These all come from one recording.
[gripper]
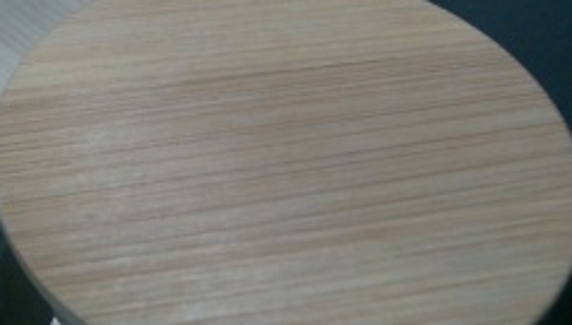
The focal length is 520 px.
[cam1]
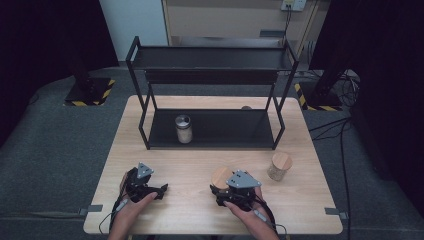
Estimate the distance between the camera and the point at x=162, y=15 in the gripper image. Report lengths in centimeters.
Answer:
9.1 centimeters
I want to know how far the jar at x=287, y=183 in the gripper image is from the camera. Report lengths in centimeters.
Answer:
7.1 centimeters
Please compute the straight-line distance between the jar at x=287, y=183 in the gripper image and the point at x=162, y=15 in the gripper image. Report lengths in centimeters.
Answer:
4.2 centimeters
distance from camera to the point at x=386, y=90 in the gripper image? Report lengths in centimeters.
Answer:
8.5 centimeters
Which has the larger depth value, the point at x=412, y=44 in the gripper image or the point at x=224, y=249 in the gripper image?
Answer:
the point at x=412, y=44 in the gripper image
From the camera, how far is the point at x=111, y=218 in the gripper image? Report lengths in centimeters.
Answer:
6.3 centimeters
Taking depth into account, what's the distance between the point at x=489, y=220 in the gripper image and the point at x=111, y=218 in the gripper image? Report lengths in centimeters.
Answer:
4.8 centimeters
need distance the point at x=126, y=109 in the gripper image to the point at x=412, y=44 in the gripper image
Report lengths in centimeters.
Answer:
5.0 centimeters
